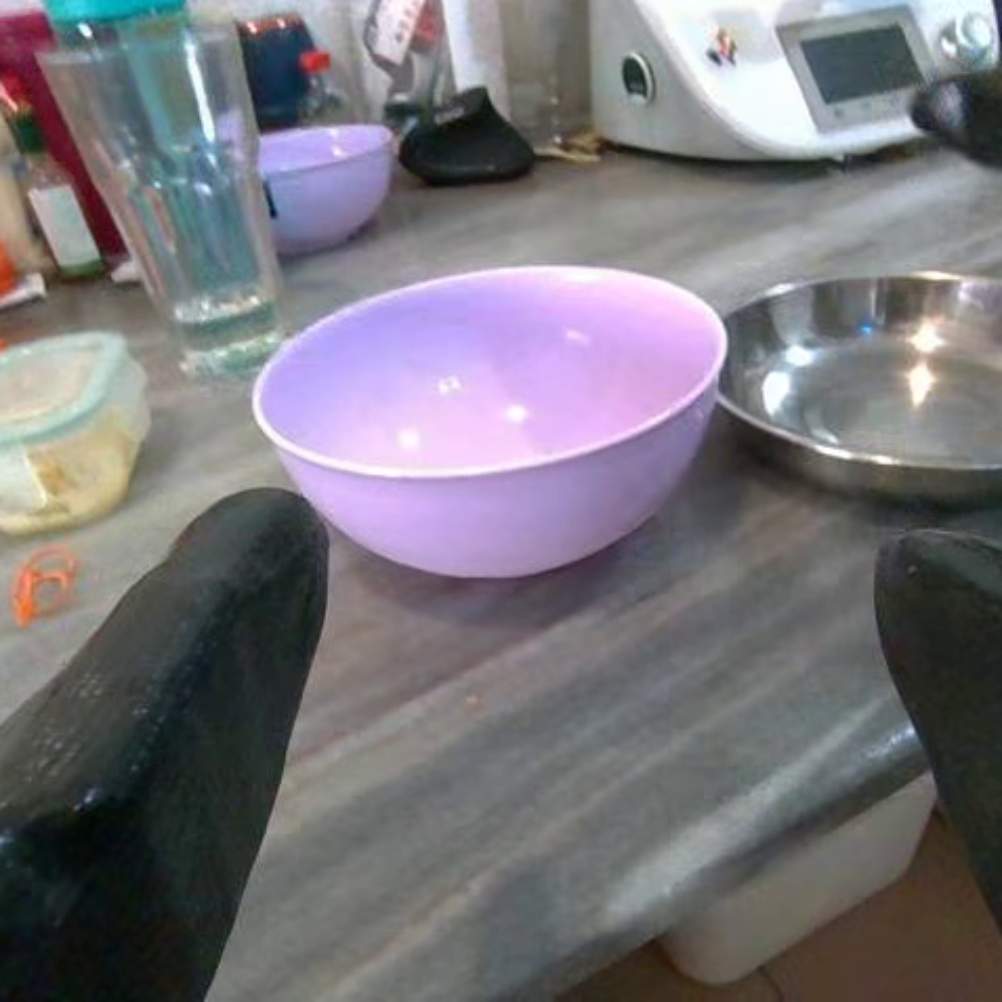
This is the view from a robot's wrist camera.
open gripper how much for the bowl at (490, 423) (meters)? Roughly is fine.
The bowl at (490, 423): about 0.12 m.
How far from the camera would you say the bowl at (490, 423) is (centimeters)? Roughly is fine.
32 cm or so.
